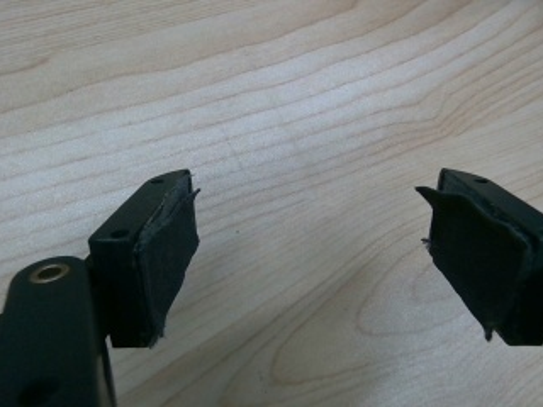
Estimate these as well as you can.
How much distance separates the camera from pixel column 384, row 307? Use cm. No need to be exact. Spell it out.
eleven centimetres
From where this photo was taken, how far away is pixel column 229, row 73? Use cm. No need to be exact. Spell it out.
fourteen centimetres
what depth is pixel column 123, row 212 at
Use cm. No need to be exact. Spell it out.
eight centimetres
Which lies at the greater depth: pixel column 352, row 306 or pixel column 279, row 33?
pixel column 279, row 33
